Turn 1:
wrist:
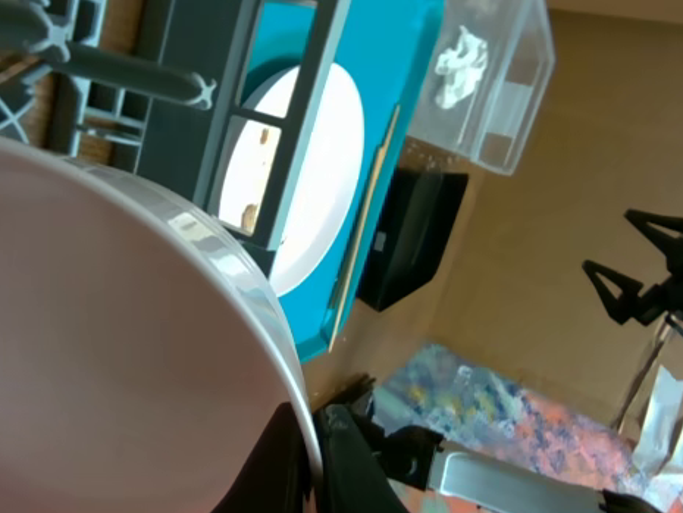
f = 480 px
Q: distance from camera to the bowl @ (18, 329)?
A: Around 11.7 cm.
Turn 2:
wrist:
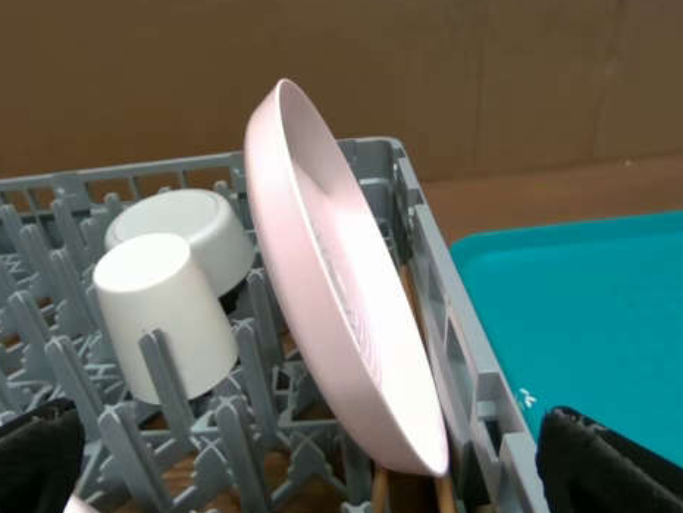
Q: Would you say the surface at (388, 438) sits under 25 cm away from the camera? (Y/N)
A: Y.
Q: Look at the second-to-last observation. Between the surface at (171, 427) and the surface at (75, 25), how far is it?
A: Around 16.6 cm.
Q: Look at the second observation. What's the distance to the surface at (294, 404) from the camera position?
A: Around 29.7 cm.
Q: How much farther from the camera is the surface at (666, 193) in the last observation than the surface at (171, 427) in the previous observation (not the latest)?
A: 40.3 cm.
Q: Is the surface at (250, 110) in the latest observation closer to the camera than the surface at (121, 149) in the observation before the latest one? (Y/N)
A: N.
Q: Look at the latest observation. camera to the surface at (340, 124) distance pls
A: Around 56.9 cm.
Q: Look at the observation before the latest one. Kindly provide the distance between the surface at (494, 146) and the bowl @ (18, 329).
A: Around 76.4 cm.
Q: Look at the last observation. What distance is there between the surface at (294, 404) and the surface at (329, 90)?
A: Around 37.7 cm.
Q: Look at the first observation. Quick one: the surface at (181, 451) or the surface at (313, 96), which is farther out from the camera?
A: The surface at (313, 96).
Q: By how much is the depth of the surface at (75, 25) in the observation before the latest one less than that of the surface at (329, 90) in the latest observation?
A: 35.8 cm.
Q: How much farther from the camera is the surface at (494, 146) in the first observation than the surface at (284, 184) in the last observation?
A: 62.3 cm.
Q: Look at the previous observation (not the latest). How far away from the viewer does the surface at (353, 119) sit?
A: Around 40.8 cm.
